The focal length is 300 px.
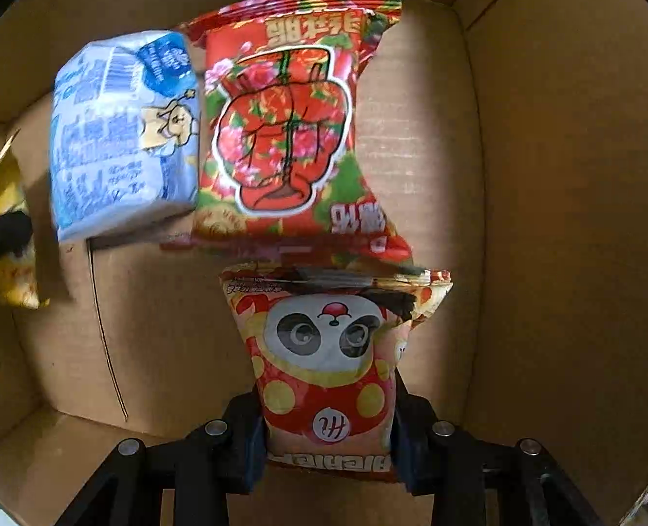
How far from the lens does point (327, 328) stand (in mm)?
77

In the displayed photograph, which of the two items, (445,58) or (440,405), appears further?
(440,405)

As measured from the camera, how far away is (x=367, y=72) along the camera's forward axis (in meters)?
0.115

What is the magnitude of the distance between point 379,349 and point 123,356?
14.1 cm

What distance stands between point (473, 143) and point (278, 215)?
9.4 cm

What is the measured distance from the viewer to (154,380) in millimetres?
135

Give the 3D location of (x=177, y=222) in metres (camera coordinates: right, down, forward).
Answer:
(-0.067, -0.020, 0.125)

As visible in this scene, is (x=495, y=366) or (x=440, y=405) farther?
(x=440, y=405)

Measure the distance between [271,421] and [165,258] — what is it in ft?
0.299

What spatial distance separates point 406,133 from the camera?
0.118 m

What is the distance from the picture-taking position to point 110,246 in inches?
4.97

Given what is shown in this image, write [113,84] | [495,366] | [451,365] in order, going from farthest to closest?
[451,365] → [495,366] → [113,84]

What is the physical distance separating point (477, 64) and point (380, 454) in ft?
0.541

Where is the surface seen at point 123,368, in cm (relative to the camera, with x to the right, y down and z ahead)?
(-11.4, 5.6, 13.4)

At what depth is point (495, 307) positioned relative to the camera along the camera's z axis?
11.4 cm

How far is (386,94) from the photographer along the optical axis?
116 mm

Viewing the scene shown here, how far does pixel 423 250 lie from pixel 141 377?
6.28 inches

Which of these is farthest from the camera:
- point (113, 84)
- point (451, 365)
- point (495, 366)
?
point (451, 365)

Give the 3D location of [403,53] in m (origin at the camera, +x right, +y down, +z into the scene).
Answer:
(0.036, -0.101, 0.114)

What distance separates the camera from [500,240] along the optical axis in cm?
11.0

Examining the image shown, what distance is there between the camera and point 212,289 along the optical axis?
12.9cm

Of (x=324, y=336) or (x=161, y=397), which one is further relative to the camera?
(x=161, y=397)
